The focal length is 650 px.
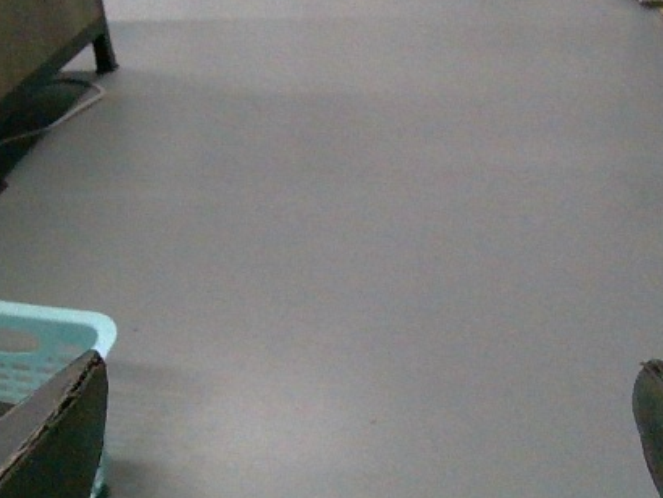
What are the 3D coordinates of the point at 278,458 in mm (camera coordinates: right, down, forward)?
(-57, 228, 704)

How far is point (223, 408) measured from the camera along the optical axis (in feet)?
2.495

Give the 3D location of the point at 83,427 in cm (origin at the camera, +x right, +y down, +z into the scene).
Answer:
(-3.4, 2.5, 8.8)

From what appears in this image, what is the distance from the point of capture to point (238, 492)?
26.42 inches

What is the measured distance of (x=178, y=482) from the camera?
679 millimetres

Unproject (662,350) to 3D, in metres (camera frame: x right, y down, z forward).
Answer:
(0.422, 0.129, 0.830)

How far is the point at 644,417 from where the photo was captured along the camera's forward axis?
98 mm

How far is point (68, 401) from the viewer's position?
84 millimetres

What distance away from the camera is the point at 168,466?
69.4cm

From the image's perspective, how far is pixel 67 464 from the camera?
8.4 centimetres

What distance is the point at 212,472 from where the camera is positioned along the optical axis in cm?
68.9

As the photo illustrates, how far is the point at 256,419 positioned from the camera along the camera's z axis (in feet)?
2.451
